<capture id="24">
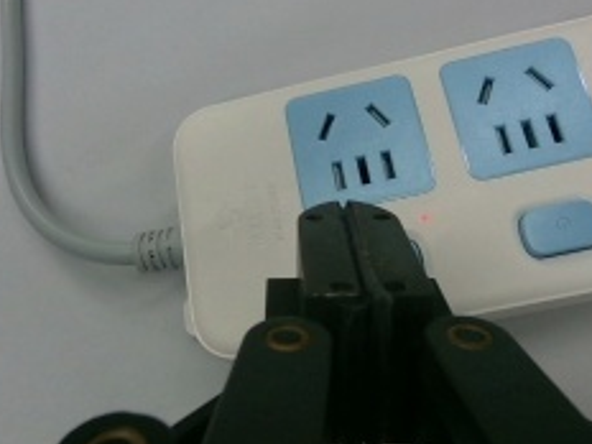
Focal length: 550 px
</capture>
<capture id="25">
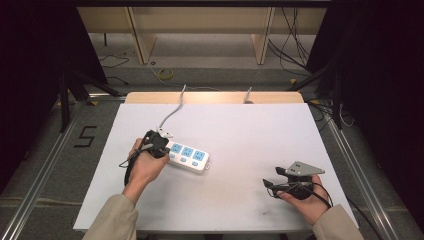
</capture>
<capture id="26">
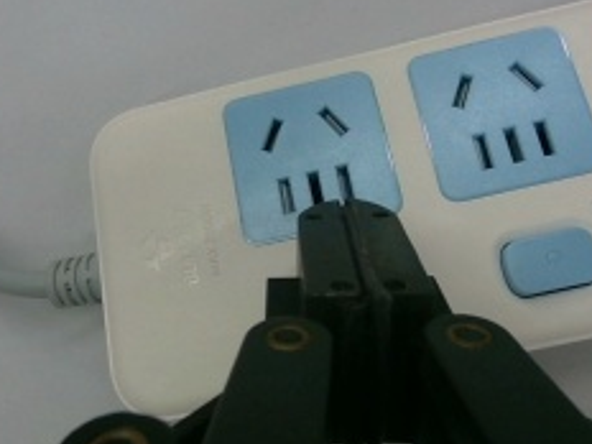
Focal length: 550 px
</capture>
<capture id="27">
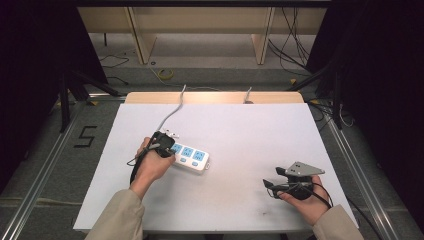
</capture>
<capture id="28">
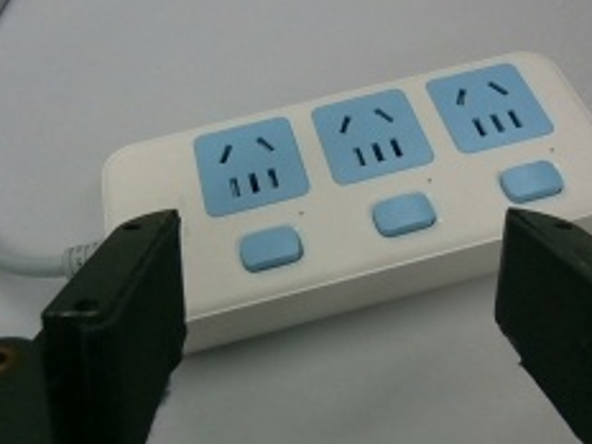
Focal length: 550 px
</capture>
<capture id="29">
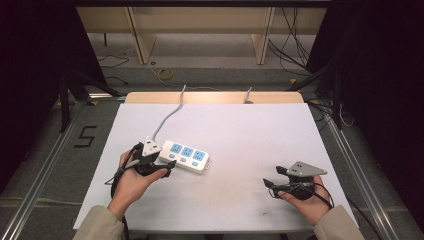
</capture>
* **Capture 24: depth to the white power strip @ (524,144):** 136mm.
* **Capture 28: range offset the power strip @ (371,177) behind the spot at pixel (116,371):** 107mm.
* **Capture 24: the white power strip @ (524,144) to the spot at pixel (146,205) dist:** 116mm.
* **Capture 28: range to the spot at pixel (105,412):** 71mm.
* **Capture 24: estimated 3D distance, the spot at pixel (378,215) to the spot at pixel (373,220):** 5mm.
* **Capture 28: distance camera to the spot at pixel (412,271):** 168mm.
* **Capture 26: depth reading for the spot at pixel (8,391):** 147mm.
